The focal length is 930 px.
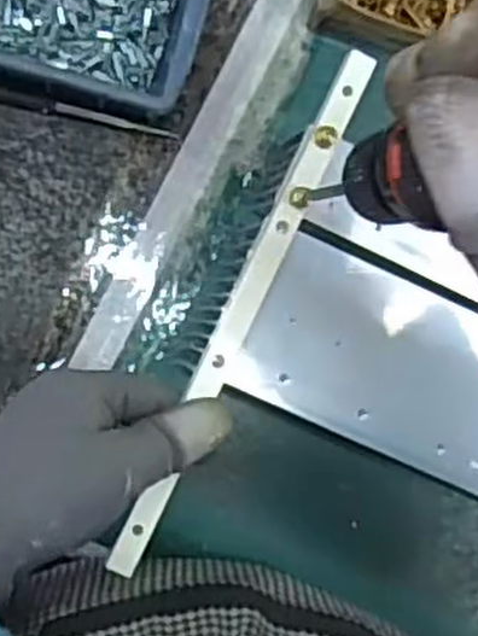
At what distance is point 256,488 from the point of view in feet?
1.58

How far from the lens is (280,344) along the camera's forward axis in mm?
421

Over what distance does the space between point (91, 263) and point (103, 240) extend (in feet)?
0.04

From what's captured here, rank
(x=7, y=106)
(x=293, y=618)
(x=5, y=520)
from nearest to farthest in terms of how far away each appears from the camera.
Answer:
(x=5, y=520)
(x=293, y=618)
(x=7, y=106)

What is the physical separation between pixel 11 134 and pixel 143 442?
0.584 ft

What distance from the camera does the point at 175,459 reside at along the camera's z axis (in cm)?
38.1

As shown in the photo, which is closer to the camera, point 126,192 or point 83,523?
point 83,523

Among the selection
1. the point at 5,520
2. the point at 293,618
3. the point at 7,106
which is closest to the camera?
the point at 5,520

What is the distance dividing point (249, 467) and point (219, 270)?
0.10m

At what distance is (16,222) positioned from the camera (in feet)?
1.49

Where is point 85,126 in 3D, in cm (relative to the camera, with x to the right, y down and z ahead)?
(-7.7, -9.6, 45.9)

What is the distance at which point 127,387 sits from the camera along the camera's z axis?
0.39 meters

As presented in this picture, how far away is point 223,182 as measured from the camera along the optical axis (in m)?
0.47

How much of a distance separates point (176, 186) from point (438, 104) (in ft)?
0.94

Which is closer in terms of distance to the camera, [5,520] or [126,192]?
[5,520]

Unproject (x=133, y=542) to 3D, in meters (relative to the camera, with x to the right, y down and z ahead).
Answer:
(-0.046, 0.097, 0.401)

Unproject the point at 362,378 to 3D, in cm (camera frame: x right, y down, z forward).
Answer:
(5.6, 2.7, 43.1)

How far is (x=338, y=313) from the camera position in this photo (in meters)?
0.43

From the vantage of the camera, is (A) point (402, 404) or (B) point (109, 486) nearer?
(B) point (109, 486)

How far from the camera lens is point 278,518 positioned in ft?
1.58

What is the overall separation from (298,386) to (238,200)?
105mm

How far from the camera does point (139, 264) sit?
0.46m

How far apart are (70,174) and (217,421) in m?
0.15
